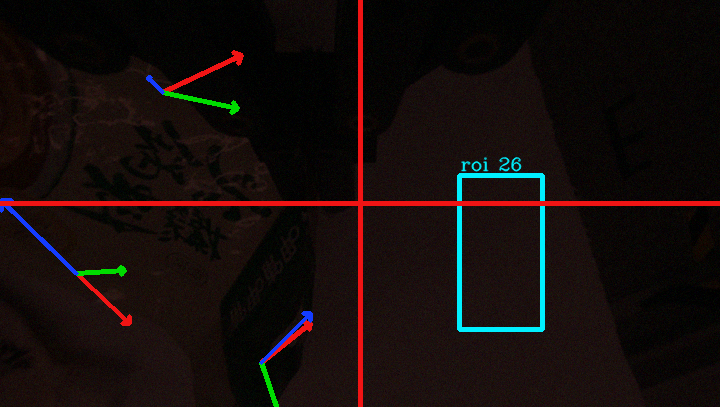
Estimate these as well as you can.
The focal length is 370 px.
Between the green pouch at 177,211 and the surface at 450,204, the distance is 107 mm.
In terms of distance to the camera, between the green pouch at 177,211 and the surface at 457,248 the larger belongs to the surface at 457,248.
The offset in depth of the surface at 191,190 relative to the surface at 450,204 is -22 mm.
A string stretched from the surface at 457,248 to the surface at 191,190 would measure 112 mm.
